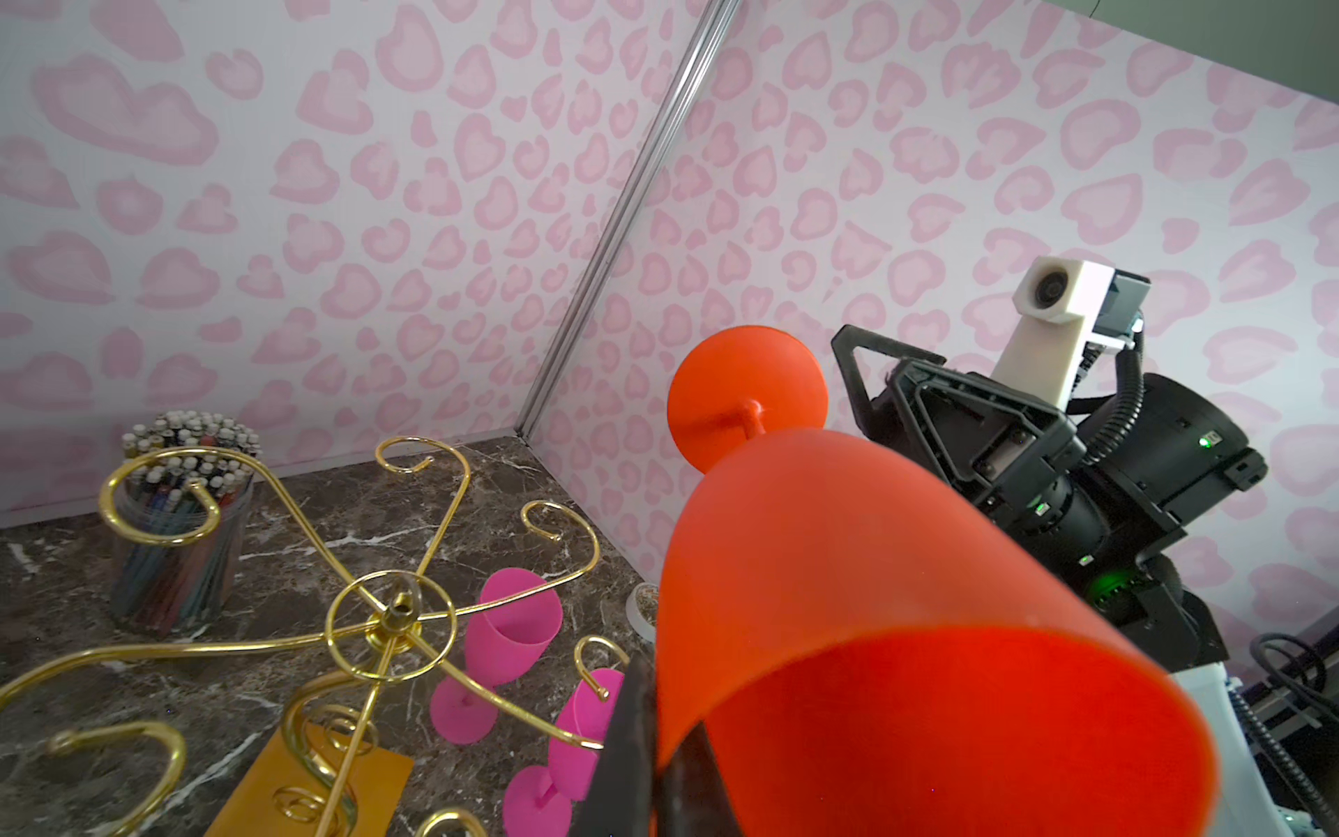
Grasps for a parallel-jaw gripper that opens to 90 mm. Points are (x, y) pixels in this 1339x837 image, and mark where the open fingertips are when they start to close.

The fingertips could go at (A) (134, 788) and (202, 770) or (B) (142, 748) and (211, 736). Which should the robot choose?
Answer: A

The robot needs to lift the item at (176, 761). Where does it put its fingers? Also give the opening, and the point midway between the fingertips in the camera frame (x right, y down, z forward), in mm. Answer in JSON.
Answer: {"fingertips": [[143, 782], [195, 769]], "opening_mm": 25, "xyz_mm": [-328, 228, 318]}

